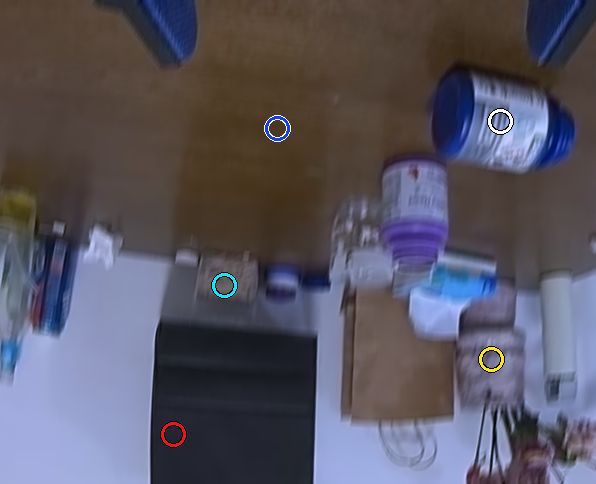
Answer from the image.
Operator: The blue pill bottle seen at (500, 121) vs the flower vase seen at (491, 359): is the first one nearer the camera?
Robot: Yep.
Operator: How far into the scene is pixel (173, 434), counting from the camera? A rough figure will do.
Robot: Roughly 72 centimetres.
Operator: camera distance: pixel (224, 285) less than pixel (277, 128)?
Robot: Nope.
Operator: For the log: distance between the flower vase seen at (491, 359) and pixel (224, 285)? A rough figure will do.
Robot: Roughly 48 centimetres.
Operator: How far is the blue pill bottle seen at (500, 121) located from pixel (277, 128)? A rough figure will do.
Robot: Roughly 20 centimetres.
